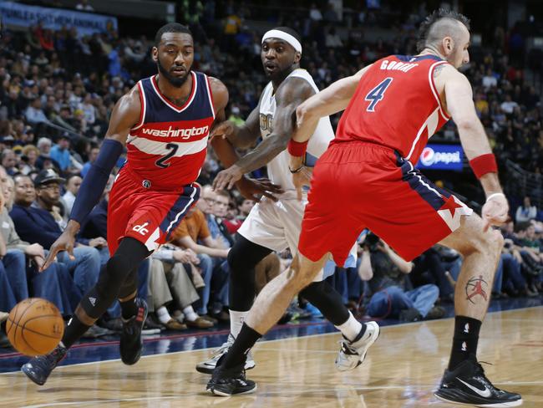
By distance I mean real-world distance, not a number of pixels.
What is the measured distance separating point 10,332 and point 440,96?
2561mm

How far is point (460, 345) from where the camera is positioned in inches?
308

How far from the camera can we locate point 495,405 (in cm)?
761

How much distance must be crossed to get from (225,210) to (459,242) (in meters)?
10.2

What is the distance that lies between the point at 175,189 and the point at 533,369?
8.28 feet

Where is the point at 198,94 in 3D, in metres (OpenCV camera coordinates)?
(-0.45, -0.67, 9.92)

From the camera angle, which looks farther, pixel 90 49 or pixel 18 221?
pixel 90 49

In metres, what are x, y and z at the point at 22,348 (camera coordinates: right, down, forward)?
(-1.29, 0.75, 8.43)

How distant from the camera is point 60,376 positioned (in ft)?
32.3

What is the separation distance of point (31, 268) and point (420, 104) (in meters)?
6.33

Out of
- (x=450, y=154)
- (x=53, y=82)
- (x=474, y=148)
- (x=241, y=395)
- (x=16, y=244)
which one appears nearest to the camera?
(x=474, y=148)

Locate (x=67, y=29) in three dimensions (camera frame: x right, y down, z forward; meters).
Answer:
(-4.47, -3.81, 35.53)

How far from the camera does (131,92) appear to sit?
9.52 meters

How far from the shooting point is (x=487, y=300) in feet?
26.0

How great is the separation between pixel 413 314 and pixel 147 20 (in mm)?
26637

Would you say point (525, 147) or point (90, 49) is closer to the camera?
point (90, 49)

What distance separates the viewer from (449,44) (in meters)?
8.24

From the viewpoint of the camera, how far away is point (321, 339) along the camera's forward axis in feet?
45.5

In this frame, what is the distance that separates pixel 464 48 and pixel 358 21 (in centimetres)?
4361

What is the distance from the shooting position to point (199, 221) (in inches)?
659

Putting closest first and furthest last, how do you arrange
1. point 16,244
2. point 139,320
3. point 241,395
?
1. point 241,395
2. point 139,320
3. point 16,244

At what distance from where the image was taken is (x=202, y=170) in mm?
24906

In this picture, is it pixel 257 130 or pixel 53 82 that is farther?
pixel 53 82
